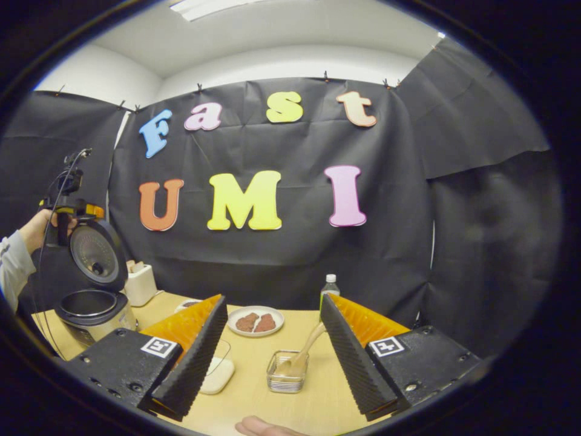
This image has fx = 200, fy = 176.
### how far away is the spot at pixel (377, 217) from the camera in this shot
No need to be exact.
About 81 centimeters.

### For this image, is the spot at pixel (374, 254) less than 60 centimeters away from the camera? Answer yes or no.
No.

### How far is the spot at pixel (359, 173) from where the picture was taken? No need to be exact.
About 82 centimeters.

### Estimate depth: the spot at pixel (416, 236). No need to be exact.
About 77 centimeters.

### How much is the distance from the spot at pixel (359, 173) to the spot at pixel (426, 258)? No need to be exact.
About 57 centimeters.

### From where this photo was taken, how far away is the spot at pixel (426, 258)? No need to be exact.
About 75 centimeters.

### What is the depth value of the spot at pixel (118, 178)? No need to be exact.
About 82 centimeters.

